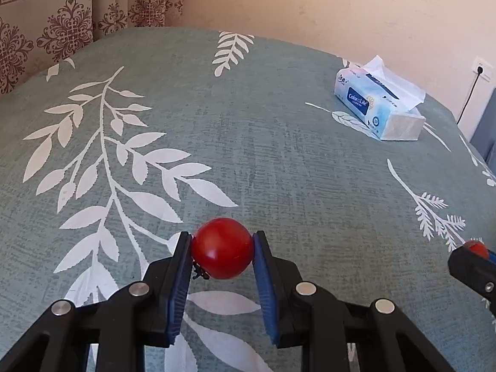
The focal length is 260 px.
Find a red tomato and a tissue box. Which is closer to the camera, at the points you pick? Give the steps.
Red tomato: at (221, 245), depth ≈ 10.7 cm
Tissue box: at (375, 102), depth ≈ 28.6 cm
Comparison: 10.7 < 28.6
Answer: red tomato
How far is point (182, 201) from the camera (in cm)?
19.0
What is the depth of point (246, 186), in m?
0.210
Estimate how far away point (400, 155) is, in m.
0.271
